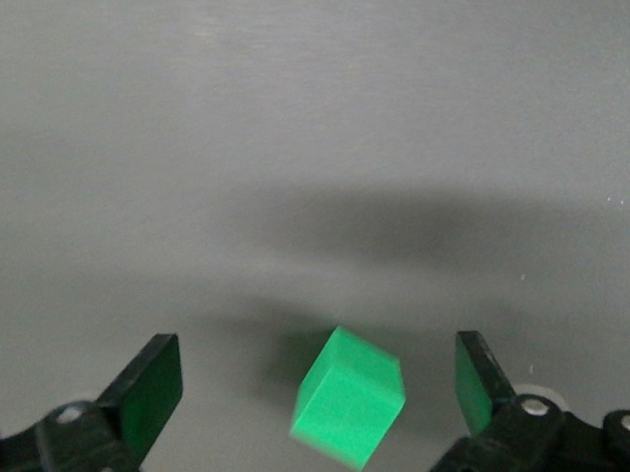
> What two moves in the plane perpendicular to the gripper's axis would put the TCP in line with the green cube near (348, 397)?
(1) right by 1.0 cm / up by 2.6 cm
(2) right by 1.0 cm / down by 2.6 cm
2
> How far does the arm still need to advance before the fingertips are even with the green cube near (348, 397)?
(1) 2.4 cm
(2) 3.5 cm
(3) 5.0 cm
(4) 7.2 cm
1
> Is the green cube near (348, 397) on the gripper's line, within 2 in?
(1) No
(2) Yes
2
